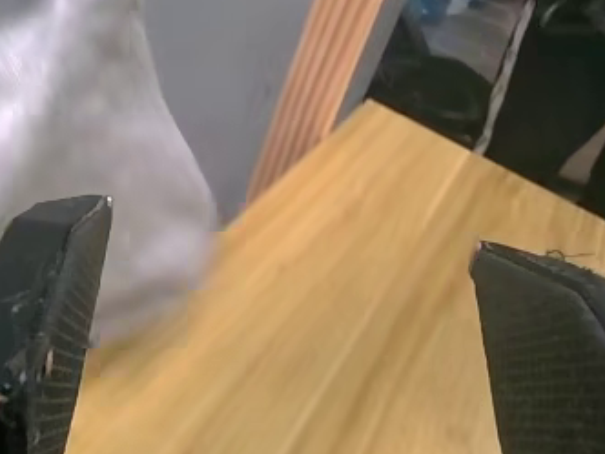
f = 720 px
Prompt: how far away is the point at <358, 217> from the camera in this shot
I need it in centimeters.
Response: Its depth is about 55.0 cm.

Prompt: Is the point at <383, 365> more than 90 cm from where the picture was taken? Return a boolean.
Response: False

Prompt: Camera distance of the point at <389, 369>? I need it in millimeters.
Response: Close to 425 mm.

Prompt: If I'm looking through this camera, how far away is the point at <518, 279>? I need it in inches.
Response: It's roughly 3.8 in from the lens.

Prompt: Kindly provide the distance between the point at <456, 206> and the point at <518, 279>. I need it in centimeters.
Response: The distance is about 50.6 cm.

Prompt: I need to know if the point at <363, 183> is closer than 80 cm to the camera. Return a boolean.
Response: True

